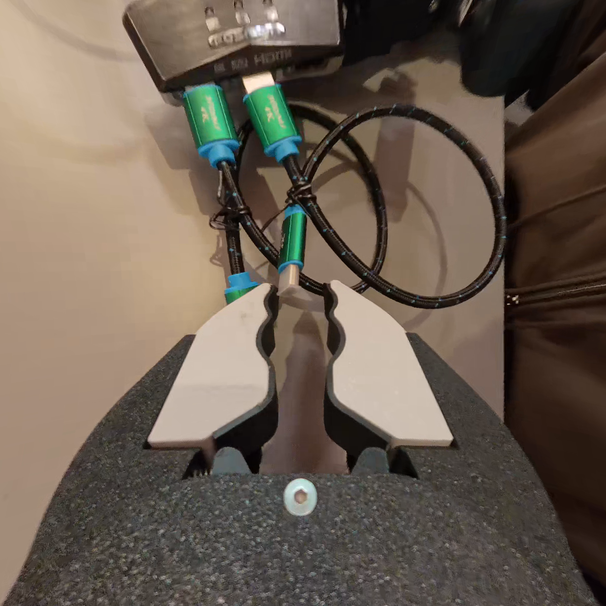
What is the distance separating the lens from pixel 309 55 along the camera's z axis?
0.14 metres

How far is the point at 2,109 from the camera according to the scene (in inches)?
5.61

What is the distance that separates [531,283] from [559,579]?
25.7cm

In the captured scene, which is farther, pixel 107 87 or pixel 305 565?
pixel 107 87

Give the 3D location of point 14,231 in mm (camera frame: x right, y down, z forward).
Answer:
(-139, -34, 136)

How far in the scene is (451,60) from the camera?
268 millimetres

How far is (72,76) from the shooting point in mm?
156

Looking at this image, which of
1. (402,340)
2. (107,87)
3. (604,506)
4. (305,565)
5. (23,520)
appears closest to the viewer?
(305,565)

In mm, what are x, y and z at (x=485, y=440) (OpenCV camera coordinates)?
(41, 31, 62)

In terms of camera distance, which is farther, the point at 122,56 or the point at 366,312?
the point at 122,56

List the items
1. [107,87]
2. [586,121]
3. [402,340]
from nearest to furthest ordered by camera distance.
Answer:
1. [402,340]
2. [107,87]
3. [586,121]

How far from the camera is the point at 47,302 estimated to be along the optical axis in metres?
0.14

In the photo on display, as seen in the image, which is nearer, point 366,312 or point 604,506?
point 366,312

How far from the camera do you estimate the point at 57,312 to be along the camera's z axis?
0.448 ft

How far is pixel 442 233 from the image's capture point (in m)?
0.23

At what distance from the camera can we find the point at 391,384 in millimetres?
75

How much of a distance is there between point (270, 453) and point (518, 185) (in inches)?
12.20

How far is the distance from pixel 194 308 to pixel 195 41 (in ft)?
0.41

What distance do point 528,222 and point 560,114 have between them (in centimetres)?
9.3

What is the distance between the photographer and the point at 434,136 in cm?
24.5

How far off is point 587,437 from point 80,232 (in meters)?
0.34

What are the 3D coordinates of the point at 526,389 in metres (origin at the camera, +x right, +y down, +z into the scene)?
(0.181, 0.071, 0.224)

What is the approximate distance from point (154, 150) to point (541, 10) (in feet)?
0.61
